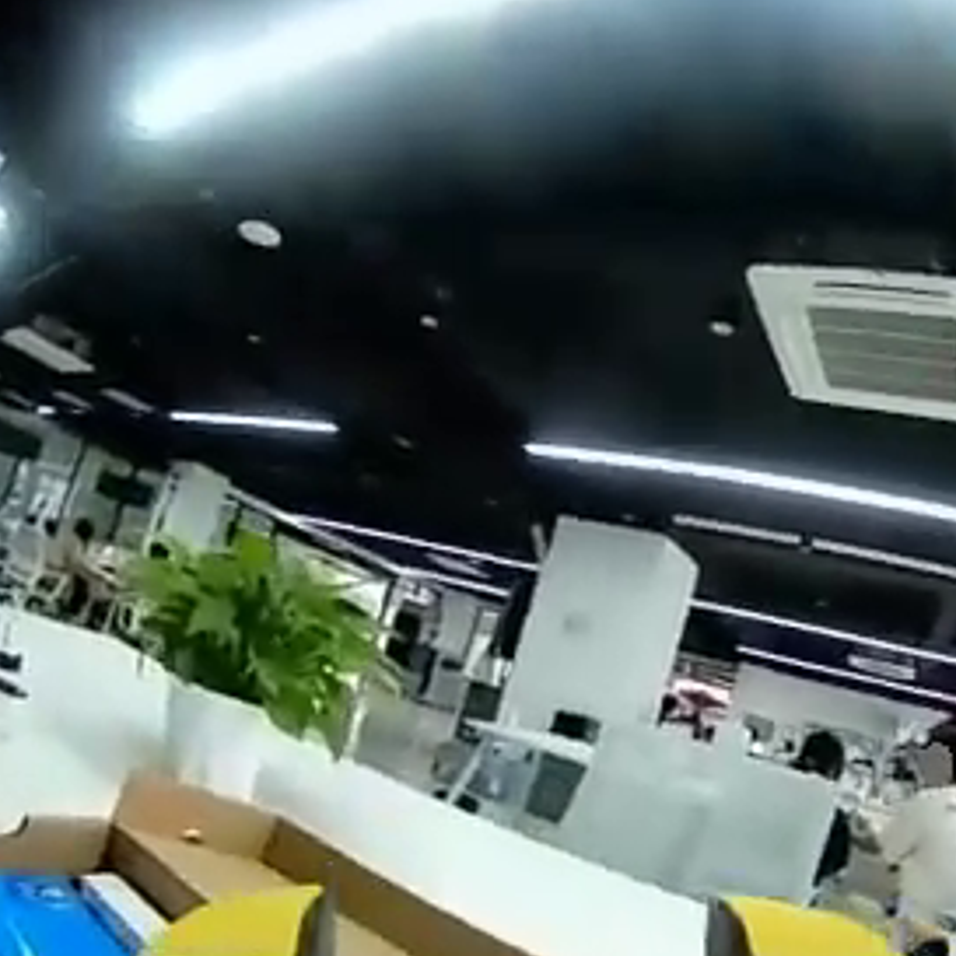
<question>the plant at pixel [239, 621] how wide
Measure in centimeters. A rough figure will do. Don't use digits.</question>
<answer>Nineteen centimetres</answer>
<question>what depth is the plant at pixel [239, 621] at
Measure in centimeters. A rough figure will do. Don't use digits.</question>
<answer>Eighty-three centimetres</answer>
